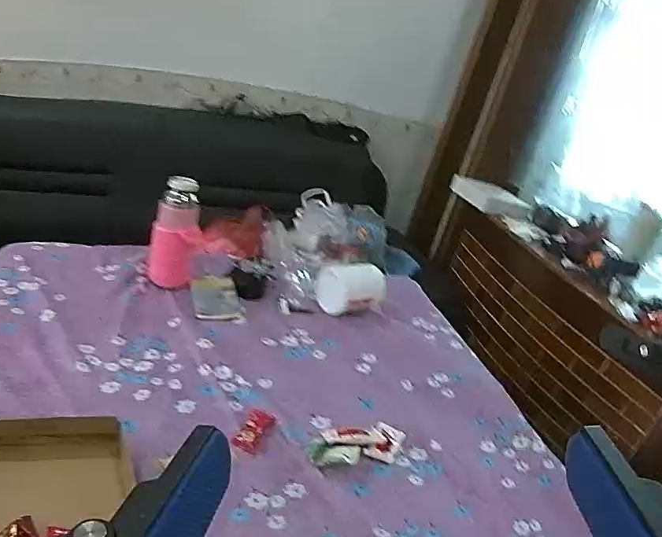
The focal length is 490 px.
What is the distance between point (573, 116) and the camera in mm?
1645

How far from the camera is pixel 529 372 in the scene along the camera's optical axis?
1.329 m

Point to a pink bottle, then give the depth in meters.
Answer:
[172, 246], 0.792 meters

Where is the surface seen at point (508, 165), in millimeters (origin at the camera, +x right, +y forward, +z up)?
(677, 1765, 410)

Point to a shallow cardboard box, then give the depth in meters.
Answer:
(35,470), 0.425 meters

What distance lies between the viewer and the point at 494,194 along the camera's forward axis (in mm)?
1629

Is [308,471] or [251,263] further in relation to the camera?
[251,263]

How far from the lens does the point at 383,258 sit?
1672mm

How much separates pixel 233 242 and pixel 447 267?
82.7cm

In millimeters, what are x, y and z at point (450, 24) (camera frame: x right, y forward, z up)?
(501, 1936, 1107)

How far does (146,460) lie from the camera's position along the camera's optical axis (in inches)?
19.51

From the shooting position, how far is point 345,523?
0.489m

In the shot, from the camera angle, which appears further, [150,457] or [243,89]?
[243,89]

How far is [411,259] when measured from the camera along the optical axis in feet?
5.651

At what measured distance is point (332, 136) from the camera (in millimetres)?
1908

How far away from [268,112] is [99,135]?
0.691m

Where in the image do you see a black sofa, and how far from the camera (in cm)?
[90, 171], 153.0 cm

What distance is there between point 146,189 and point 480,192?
3.848ft

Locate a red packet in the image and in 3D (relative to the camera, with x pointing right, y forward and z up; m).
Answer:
(255,428), at (-0.098, 0.577, -0.197)

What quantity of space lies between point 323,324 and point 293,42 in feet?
4.545

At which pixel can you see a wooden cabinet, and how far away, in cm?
(562, 336), 123.2 cm

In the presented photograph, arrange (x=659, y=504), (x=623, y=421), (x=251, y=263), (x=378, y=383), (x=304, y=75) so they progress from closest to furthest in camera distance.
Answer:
(x=659, y=504) → (x=378, y=383) → (x=251, y=263) → (x=623, y=421) → (x=304, y=75)
